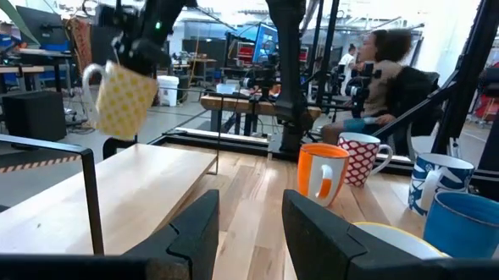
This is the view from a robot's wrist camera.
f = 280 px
Tap the orange-patterned mug at (x=323, y=164) on its left side, camera view. Does the orange-patterned mug at (x=323, y=164) end up farther or closer, relative to the blue mug at (x=462, y=222)? Answer: closer
A lid slides in horizontally and hides the blue mug at (x=462, y=222) only after hiding the orange-patterned mug at (x=323, y=164). From which side of the image does it enter: right or left? Answer: left
If you crop this photo a little at a time from the top edge, which of the orange-patterned mug at (x=323, y=164) or the blue mug at (x=462, y=222) gets cut off first? Answer: the orange-patterned mug
